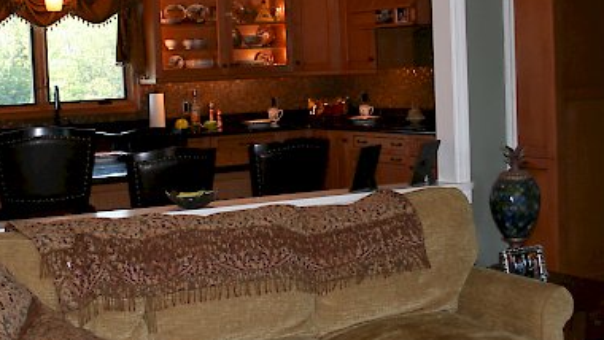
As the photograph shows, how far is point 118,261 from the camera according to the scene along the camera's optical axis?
3.76 metres

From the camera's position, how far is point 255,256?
13.2 ft

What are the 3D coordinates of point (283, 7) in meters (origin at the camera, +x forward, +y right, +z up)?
(9.36, -0.16, 1.43)

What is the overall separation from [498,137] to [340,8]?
4294mm

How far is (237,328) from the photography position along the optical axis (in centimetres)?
396

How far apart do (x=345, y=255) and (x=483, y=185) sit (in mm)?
1133

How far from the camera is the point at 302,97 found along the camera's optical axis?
9870 millimetres

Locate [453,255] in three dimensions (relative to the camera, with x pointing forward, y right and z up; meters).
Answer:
(4.46, 0.62, -0.35)

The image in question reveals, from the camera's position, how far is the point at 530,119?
669 centimetres

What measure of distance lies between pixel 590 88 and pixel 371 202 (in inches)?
110

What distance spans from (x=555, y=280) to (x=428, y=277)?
684mm

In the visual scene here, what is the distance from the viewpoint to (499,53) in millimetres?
5071

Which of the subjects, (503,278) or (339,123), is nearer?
(503,278)

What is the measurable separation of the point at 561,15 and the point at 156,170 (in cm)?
291

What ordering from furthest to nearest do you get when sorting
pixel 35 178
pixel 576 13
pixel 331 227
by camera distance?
pixel 576 13 → pixel 35 178 → pixel 331 227

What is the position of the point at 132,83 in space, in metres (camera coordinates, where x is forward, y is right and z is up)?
(9.10, -1.45, 0.74)

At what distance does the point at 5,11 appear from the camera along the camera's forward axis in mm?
8421

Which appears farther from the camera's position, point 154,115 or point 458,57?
point 154,115

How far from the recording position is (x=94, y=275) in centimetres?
369

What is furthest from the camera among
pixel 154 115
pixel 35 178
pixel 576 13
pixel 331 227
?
pixel 154 115

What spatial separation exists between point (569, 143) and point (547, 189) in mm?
311

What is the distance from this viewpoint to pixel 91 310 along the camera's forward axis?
12.0ft
